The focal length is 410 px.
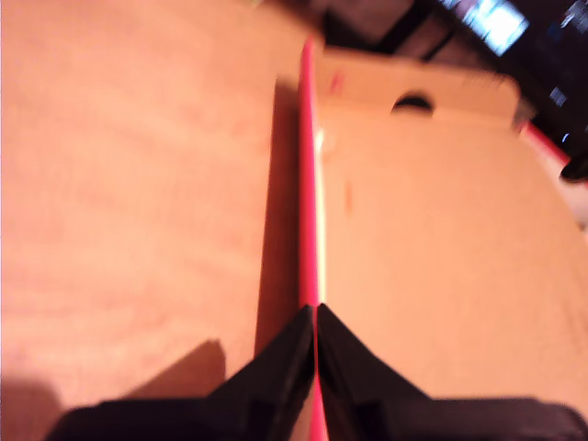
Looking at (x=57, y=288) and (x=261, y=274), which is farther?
(x=261, y=274)

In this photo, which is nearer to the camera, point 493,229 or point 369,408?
point 369,408

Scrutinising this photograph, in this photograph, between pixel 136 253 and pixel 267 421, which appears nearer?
pixel 267 421

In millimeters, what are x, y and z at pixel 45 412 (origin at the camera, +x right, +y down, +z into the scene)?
(-95, 67, 153)

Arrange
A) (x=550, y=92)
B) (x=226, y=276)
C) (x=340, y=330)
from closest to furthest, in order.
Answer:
(x=340, y=330) < (x=226, y=276) < (x=550, y=92)

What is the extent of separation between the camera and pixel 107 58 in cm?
27.0

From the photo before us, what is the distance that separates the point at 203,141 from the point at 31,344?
0.542ft

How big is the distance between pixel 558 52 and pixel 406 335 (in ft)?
1.371

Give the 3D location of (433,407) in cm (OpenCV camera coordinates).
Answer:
(1.7, 2.4, 5.6)

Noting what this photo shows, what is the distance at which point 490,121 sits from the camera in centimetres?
40.4

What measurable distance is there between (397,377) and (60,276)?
0.157 m

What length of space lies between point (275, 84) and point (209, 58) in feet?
0.222

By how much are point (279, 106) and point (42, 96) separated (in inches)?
7.57

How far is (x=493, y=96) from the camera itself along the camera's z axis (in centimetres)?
38.7

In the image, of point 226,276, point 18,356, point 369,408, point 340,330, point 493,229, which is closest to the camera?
point 369,408

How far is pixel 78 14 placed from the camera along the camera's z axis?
0.275 meters

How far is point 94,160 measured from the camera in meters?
0.223

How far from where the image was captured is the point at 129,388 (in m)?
0.175

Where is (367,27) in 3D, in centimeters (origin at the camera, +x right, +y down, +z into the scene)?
(9.1, -28.8, 59.5)

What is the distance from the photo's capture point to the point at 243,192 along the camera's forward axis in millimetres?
283

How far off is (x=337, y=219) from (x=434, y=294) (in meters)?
0.079

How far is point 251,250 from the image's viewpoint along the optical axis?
25.8cm

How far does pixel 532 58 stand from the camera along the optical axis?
47.8 cm
